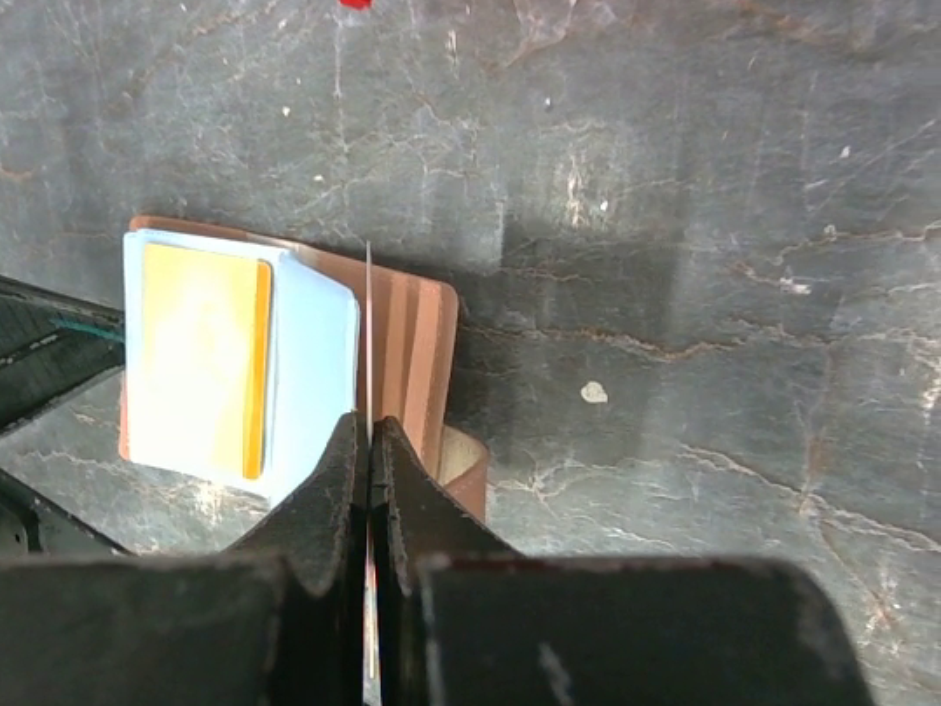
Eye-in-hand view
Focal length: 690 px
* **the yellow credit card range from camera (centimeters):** 25.0
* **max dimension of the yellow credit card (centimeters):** 8.2
